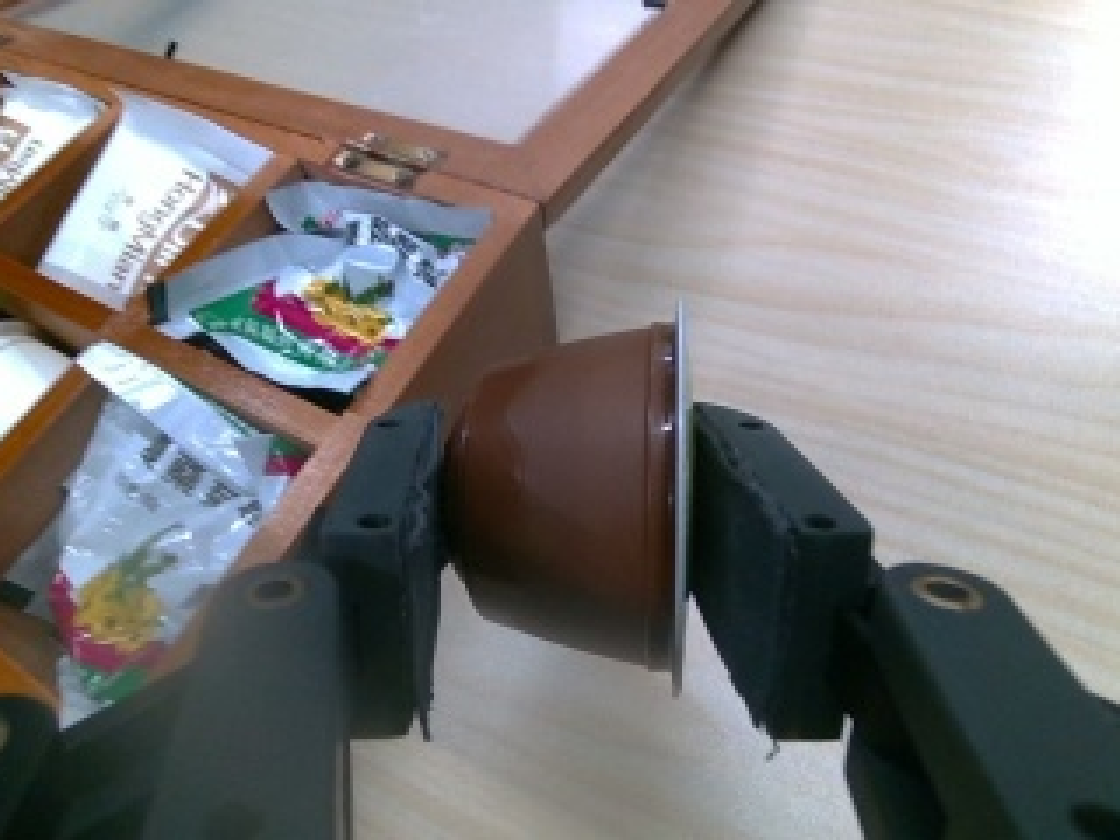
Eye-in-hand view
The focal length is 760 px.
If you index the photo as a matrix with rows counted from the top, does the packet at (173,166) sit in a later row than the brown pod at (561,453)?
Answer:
No.
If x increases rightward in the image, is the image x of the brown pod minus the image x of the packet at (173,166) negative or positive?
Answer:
Positive.
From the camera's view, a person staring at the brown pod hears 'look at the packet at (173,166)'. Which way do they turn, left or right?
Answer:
Left.
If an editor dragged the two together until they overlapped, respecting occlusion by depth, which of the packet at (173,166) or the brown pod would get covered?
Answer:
The packet.
